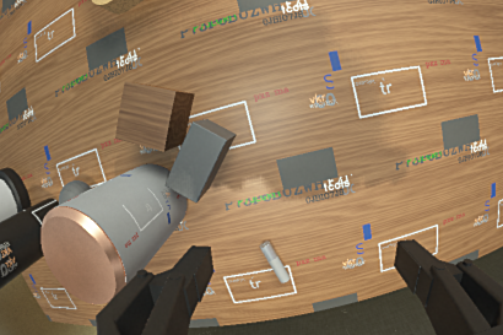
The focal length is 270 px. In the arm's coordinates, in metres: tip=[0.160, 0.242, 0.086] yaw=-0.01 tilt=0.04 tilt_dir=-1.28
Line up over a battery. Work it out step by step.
Battery: pixel (274, 261)
Where the gripper would land: (295, 193)
Offset right in the image: about -0.019 m
Offset up in the image: about -0.062 m
Image right, in the arm's axes = (cos(yaw), sin(yaw)) = (cos(-0.01), sin(-0.01)) = (1.000, -0.010)
Image up, in the arm's axes = (-sin(yaw), cos(yaw)) = (0.010, 1.000)
Move = offset right * image right + offset up * image up = -0.019 * (1.000, -0.010) + (-0.062) * (0.010, 1.000) = (-0.020, -0.062) m
Goal = tip + move = (0.160, 0.242) + (-0.020, -0.062) = (0.140, 0.180) m
Distance to move = sqrt((-0.020)^2 + (-0.062)^2) = 0.065 m
Lined up already (within 0.02 m)? 0.065 >= 0.02, so no
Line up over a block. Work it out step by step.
Block: pixel (199, 158)
Where the gripper would land: (295, 193)
Offset right in the image: about -0.068 m
Offset up in the image: about 0.040 m
Image right, in the arm's axes = (cos(yaw), sin(yaw)) = (cos(-0.01), sin(-0.01)) = (1.000, -0.010)
Image up, in the arm's axes = (-sin(yaw), cos(yaw)) = (0.010, 1.000)
Move = offset right * image right + offset up * image up = -0.068 * (1.000, -0.010) + 0.040 * (0.010, 1.000) = (-0.068, 0.041) m
Goal = tip + move = (0.160, 0.242) + (-0.068, 0.041) = (0.092, 0.283) m
Distance to move = sqrt((-0.068)^2 + 0.041^2) = 0.079 m
Lined up already (within 0.02 m)? 0.079 >= 0.02, so no
